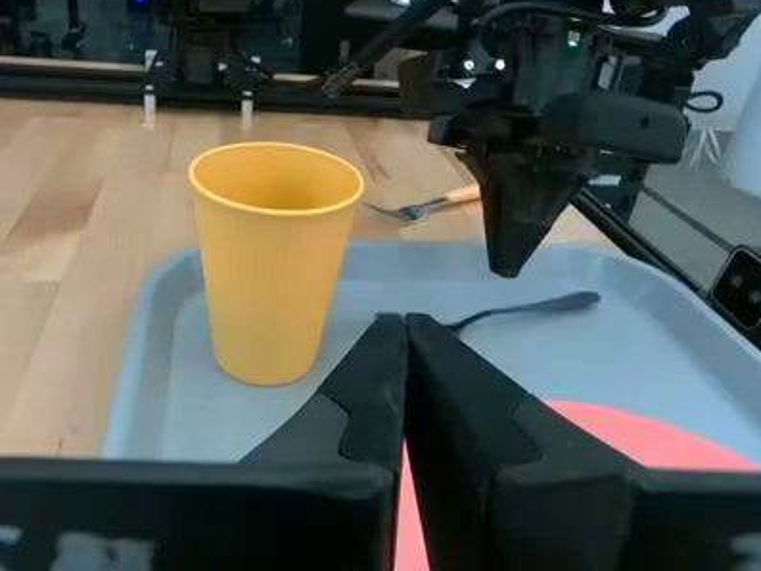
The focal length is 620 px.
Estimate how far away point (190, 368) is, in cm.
32.5
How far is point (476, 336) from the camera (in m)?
0.38
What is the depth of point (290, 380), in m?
0.32
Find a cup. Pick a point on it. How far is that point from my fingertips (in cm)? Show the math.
Where the fingertips would meet: at (400, 340), depth: about 11.0 cm
Cup: at (275, 188), depth: about 32.5 cm
Ahead = object depth - fingertip depth = 32.5 - 11.0 = 21.5 cm
Right of the fingertips: about -4.6 cm
Down from the fingertips: about -4.2 cm
Total distance = sqrt(ahead^2 + right^2 + down^2) = sqrt(21.5^2 + (-4.6)^2 + (-4.2)^2) = 22.4 cm
